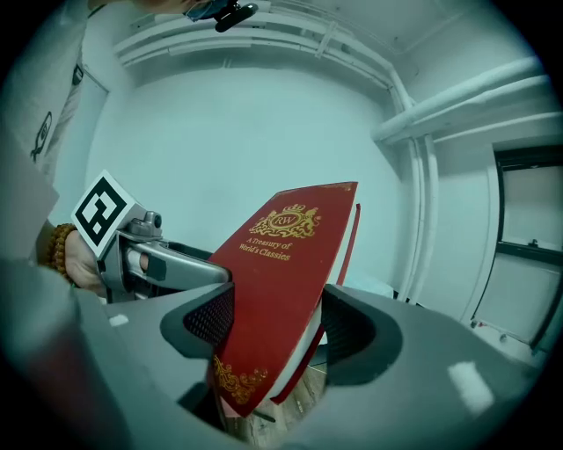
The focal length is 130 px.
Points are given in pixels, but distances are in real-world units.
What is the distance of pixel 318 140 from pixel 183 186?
129.2cm

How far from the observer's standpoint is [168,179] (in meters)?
0.884

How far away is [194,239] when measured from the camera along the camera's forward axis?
981 mm

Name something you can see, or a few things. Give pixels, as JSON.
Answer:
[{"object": "red book", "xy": [286, 256]}]

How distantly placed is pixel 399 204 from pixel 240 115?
228.6cm

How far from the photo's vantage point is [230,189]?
1024mm

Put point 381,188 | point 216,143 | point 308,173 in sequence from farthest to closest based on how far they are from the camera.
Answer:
point 381,188
point 308,173
point 216,143

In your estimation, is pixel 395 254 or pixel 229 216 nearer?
pixel 229 216

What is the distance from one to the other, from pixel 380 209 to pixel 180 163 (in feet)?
7.167

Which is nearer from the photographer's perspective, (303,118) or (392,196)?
(303,118)

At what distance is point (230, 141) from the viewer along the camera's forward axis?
0.985 m

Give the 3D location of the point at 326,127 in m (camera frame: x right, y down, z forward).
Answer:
(0.489, -0.985, 1.178)

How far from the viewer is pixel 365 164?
1334 millimetres

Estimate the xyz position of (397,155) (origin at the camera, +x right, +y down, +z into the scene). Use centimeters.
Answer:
(173.9, -98.3, 147.2)

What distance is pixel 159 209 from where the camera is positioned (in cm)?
88.0

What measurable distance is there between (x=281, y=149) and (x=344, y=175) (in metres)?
0.704

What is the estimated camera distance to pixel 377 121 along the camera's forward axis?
134.7cm

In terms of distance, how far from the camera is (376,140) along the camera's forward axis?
1358mm
